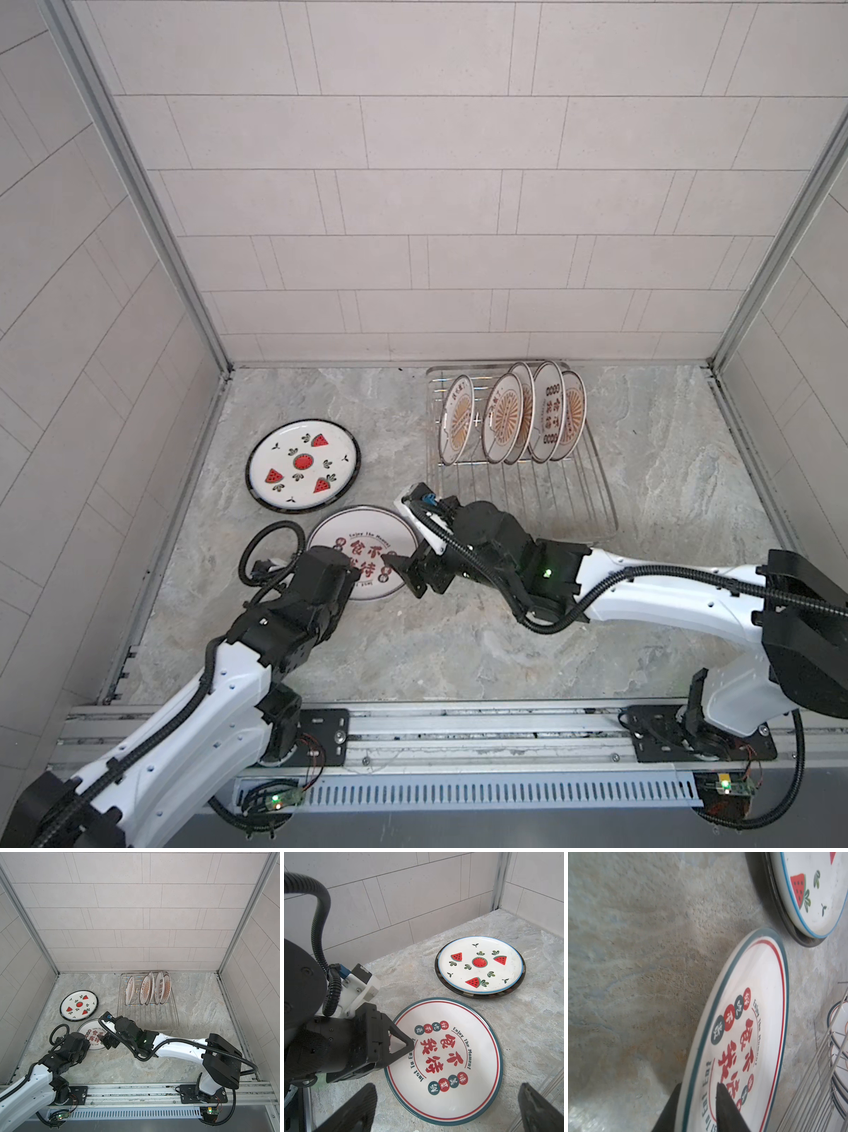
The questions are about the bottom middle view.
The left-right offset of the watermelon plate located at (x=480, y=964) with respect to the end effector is 10 cm to the right.
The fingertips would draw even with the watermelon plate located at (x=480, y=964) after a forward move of 34 cm.
